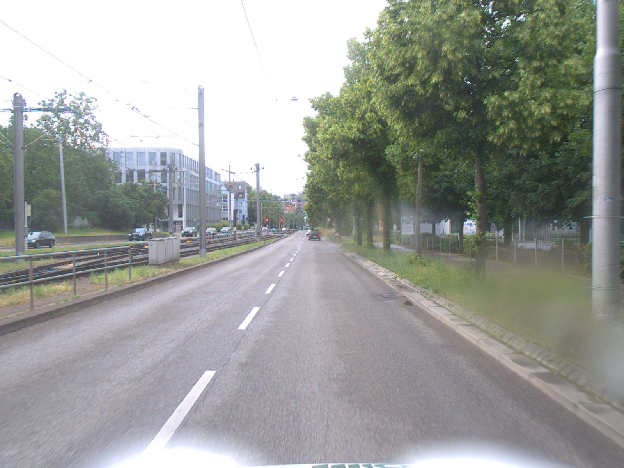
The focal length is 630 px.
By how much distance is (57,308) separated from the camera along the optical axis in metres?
11.3

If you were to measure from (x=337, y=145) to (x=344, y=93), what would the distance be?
9.26 ft

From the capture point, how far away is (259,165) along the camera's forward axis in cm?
6345

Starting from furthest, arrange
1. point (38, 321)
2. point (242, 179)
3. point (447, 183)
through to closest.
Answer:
point (242, 179) → point (447, 183) → point (38, 321)

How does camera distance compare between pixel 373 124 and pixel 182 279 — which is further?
pixel 373 124

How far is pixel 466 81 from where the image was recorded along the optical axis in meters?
13.4

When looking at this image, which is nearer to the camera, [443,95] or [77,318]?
[77,318]

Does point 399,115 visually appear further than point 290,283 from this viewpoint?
No

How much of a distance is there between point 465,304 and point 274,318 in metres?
3.41

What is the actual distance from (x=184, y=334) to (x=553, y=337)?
5217mm

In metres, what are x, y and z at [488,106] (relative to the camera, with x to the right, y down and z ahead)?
(3.79, -2.61, 13.40)

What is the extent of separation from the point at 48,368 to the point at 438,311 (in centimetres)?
687

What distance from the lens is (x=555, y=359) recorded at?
675cm

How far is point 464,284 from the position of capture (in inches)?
551

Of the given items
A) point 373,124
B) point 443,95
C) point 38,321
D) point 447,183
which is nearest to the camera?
point 38,321

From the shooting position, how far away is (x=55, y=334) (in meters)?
9.48

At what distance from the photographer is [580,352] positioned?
679 centimetres

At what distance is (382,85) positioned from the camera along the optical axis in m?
16.1

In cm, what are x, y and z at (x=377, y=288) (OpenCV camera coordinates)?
(176, 141, 1696)

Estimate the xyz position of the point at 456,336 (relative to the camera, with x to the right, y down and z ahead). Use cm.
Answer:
(214, 145, 926)

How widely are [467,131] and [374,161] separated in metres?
17.3

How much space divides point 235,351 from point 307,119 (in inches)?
982

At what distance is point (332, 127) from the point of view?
101ft
